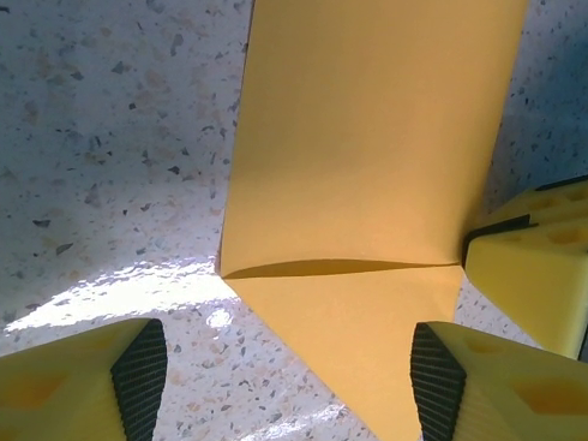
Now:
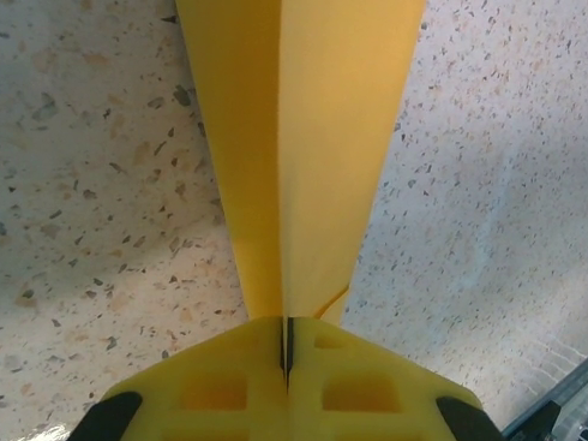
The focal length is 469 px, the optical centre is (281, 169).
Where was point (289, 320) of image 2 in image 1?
on the gripper
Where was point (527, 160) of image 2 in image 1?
out of view
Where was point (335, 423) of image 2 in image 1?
on the gripper
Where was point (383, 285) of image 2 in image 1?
hidden
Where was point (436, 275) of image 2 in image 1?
hidden
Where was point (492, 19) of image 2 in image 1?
out of view
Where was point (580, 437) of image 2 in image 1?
out of view
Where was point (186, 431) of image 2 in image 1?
on the gripper
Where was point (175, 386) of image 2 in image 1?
on the gripper
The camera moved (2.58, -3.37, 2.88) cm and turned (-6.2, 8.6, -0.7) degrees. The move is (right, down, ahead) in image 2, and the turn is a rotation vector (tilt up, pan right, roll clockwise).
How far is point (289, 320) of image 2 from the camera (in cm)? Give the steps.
Same point in image 1: it moves with the camera, so can't triangulate
Depth by eye ≈ 8.6 cm
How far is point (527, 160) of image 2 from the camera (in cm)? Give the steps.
Same point in image 1: out of view, so can't triangulate
Depth by eye ≈ 22.4 cm
